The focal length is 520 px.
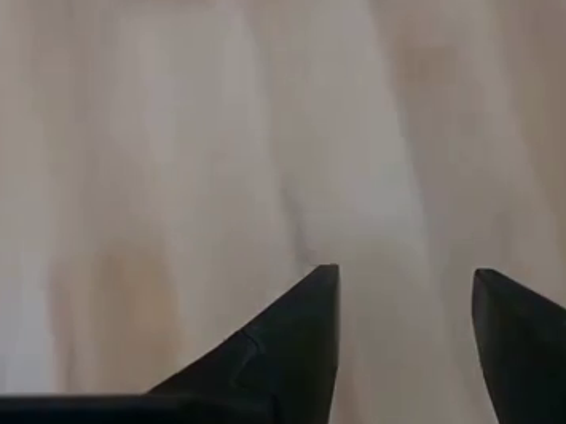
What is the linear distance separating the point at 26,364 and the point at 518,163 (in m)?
0.19

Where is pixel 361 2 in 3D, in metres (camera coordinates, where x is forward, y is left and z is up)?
(0.195, -0.030, 0.081)

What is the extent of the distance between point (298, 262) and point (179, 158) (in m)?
0.06

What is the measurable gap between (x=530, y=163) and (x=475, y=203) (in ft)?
0.08

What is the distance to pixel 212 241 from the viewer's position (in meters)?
0.19

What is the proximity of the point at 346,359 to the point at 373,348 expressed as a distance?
0.39 inches

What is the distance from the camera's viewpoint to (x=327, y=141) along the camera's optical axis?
0.19 meters

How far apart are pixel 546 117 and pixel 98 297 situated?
0.17 metres

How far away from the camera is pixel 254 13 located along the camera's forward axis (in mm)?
200

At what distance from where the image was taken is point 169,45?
0.20 m

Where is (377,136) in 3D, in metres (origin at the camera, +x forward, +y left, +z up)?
(0.187, -0.035, 0.028)

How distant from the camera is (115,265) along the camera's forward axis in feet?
0.63

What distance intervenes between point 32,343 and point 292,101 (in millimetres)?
124

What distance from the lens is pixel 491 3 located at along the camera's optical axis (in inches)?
7.41

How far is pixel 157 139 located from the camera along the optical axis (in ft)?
0.65

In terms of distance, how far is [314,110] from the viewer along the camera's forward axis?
0.627ft

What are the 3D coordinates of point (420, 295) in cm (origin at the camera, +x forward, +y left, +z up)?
(17.7, -4.8, -2.9)

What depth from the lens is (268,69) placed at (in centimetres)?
19.6
